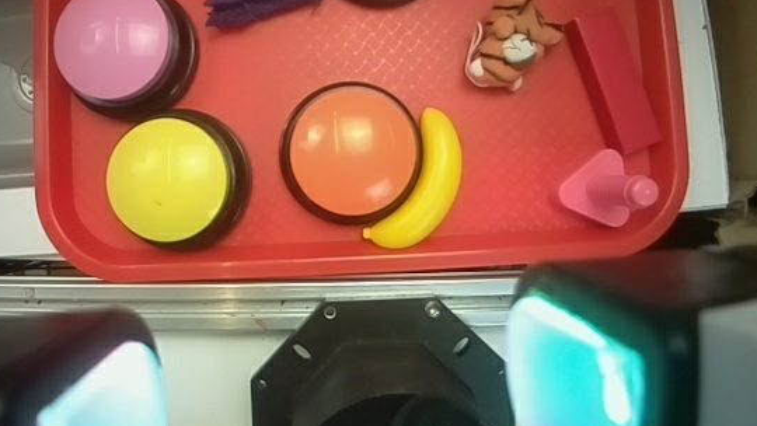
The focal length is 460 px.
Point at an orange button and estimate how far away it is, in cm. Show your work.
Location: (351, 149)
Edges: (350, 83), (350, 223)
Size in the image = 223 - 83 = 140 px
Real size ≈ 8.2 cm
Depth = focal length · real size / size in the image = 460 · 8.2 / 140 = 26.9 cm
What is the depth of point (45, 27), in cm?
28.5
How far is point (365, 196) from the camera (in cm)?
26.6
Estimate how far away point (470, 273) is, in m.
0.292
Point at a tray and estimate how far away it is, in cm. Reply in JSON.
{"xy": [70, 236], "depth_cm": 28.6}
